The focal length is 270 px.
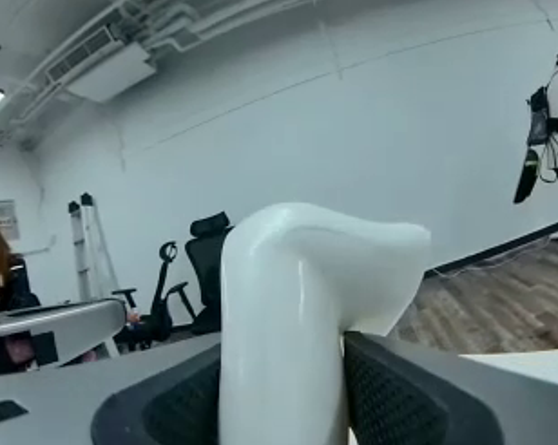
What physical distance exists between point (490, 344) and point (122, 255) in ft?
11.636

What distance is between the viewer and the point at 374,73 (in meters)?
2.214

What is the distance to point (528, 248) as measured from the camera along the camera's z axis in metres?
1.958

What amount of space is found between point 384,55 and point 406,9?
584mm

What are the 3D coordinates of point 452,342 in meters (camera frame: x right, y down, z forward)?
(1.031, 0.757, 1.425)

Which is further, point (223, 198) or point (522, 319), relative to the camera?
point (223, 198)

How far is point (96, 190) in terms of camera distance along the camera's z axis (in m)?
3.061

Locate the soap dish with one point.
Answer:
[292,413]

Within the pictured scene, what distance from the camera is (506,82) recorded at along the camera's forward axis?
189.3cm

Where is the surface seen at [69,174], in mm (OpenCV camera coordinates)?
(-2788, -577, 3163)

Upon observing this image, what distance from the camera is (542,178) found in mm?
1916

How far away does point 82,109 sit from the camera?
303.1 centimetres

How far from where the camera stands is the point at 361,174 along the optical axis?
7.742 ft

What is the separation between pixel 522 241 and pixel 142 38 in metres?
4.099

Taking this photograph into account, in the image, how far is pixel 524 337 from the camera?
114.9 centimetres

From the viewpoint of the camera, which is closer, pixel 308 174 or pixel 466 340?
pixel 466 340

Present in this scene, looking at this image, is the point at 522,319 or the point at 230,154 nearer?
the point at 522,319

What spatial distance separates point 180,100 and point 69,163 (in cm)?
185.9
